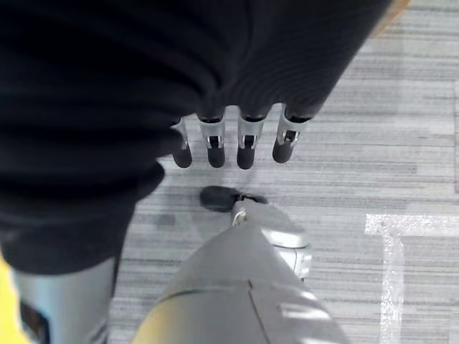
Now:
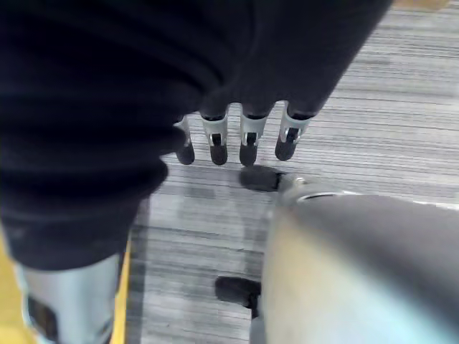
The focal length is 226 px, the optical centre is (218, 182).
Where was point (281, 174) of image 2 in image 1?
[240, 196]
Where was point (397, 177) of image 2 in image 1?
[350, 193]
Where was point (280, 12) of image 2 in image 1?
on the gripper
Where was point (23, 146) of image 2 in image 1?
on the gripper
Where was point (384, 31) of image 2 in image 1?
hidden
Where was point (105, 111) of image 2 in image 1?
on the gripper
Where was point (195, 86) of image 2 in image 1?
on the gripper
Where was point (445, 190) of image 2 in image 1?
[396, 203]
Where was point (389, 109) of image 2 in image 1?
[336, 129]
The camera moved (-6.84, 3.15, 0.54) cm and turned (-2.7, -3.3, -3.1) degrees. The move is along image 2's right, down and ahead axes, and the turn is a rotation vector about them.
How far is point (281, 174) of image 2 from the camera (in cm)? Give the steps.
Same point in image 1: (240, 196)
Lens distortion: small
Without the rotation = (240, 196) rotated by (2.7, 3.3, 3.1) degrees = (253, 187)
Shift in x = 253 − 281 = -28 px
Pixels from centre = 253 − 218 = 35 px
Depth = (focal length × move right − pixels from centre × move ahead) / shift = (226 × (-6.84) − 35 × 0.54) / (-28) = (-1545.84 − 18.9) / (-28) = -1564.74 / (-28) = 55.9 cm
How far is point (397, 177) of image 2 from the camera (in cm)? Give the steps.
Same point in image 1: (350, 193)
Lens distortion: small
Without the rotation = (350, 193) rotated by (2.7, 3.3, 3.1) degrees = (367, 190)
Shift in x = 367 − 397 = -30 px
Pixels from centre = 367 − 218 = 149 px
Depth = (focal length × move right − pixels from centre × move ahead) / shift = (226 × (-6.84) − 149 × 0.54) / (-30) = (-1545.84 − 80.46) / (-30) = -1626.3 / (-30) = 54.2 cm
